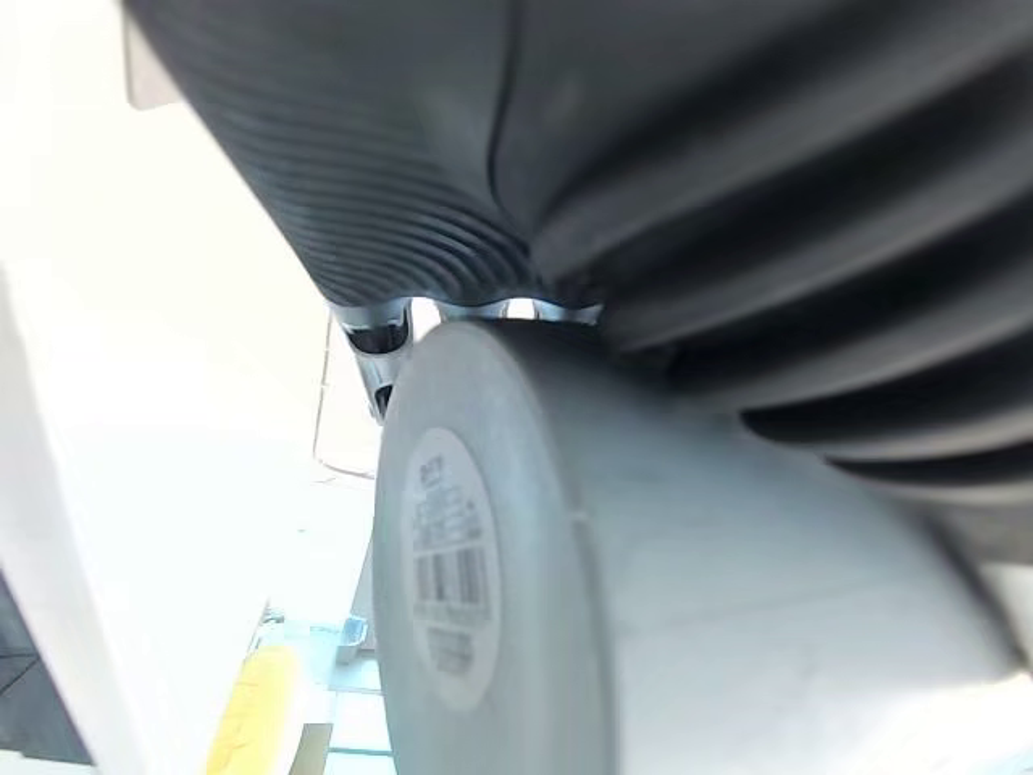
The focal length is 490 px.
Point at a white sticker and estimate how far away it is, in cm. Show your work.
Position in the image: (449, 548)
Edges: (438, 428), (464, 709)
Size in pixels = sqrt((464 - 438)**2 + (709 - 428)**2) = 282 px
Actual size ~ 4.5 cm
Distance from the camera = focal length * actual size / size in pixels = 490 * 4.5 / 282 = 7.8 cm
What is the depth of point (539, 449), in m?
0.060
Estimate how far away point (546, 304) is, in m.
0.085
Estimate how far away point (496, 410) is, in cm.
6.8
